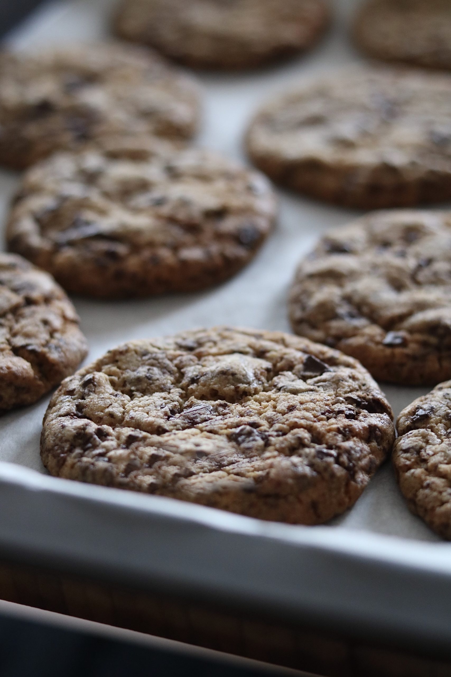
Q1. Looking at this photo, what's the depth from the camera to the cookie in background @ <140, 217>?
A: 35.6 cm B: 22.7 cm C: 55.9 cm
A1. A: 35.6 cm

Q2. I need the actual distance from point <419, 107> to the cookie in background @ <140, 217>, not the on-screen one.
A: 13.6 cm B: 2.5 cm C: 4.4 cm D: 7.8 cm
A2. A: 13.6 cm

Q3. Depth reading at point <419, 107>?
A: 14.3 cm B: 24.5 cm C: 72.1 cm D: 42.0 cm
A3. D: 42.0 cm

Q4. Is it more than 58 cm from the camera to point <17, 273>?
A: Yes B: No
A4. B: No

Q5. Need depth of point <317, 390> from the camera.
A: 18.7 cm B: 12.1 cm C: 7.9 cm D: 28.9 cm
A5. D: 28.9 cm

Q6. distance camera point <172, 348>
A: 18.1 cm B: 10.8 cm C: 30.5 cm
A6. C: 30.5 cm

